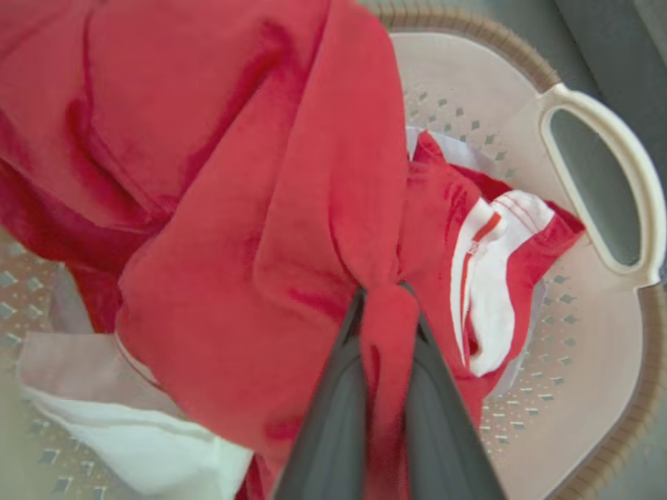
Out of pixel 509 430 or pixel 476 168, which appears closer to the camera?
pixel 509 430

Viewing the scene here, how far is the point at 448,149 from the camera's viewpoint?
22.7 cm

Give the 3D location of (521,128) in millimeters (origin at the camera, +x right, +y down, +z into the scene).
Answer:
(108, -71, 185)

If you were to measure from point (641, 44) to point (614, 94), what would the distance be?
0.055m

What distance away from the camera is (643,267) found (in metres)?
0.146

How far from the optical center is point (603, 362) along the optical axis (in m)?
0.157

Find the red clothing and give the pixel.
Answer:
[223,208]

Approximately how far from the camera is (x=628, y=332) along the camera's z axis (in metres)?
0.151

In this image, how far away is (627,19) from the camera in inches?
10.66

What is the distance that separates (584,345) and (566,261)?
49mm

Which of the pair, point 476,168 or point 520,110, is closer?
point 520,110

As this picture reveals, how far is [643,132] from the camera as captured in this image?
0.969 feet

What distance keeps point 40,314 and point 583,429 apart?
26.6 centimetres

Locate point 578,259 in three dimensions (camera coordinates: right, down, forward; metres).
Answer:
(0.140, 0.005, 0.178)

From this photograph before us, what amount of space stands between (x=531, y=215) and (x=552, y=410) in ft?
0.345

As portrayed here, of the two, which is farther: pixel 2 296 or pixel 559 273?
pixel 559 273

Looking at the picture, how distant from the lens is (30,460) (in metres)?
0.135

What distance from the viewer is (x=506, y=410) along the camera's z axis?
180mm
